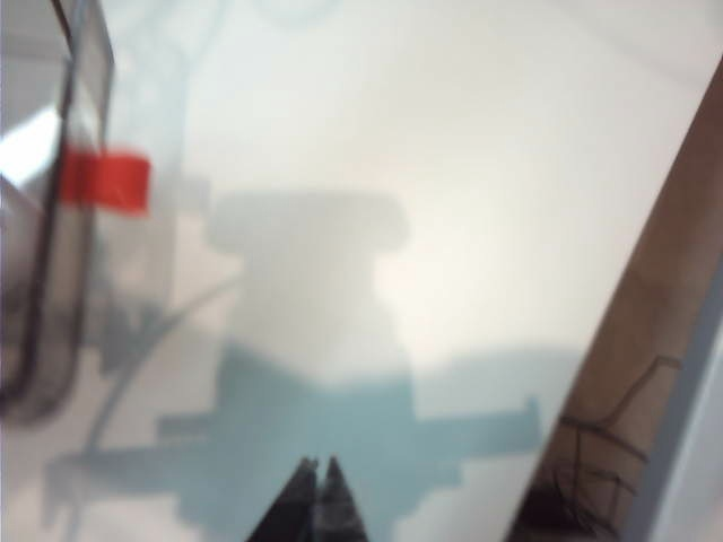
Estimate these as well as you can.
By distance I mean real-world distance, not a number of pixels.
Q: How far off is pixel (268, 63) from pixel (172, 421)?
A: 0.159 m.
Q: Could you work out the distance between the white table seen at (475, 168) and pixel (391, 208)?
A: 0.046 m.
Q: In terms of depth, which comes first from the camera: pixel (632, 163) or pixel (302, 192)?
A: Pixel (302, 192).
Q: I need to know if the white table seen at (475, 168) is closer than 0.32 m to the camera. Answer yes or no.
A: Yes.
